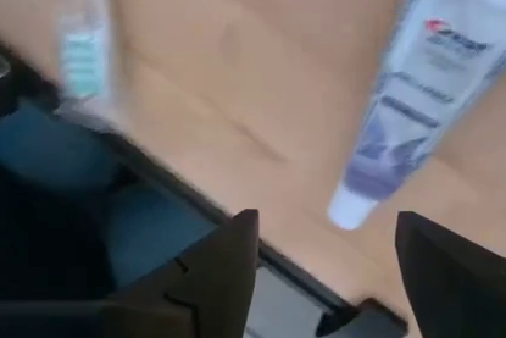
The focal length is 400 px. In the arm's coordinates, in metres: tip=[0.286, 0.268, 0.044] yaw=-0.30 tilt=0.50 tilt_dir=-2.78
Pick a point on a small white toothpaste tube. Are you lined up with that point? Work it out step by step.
Small white toothpaste tube: pixel (481, 3)
Spot straight below the gripper: (369, 156)
Gap right in the image ≈ 0.022 m
Gap up in the image ≈ 0.049 m
Image right, in the arm's axes = (cos(yaw), sin(yaw)) = (cos(-0.30), sin(-0.30)) = (0.955, -0.296)
Image up, in the arm's axes = (-sin(yaw), cos(yaw)) = (0.296, 0.955)
Move = gap right × image right + gap up × image up = 0.022 × (0.955, -0.296) + 0.049 × (0.296, 0.955) = (0.036, 0.040) m
New position = tip + move = (0.286, 0.268) + (0.036, 0.040) = (0.322, 0.308) m
Distance to move = √(0.036² + 0.040²) = 0.054 m
Lined up (within 0.02 m)? 0.054 ≥ 0.02, so no
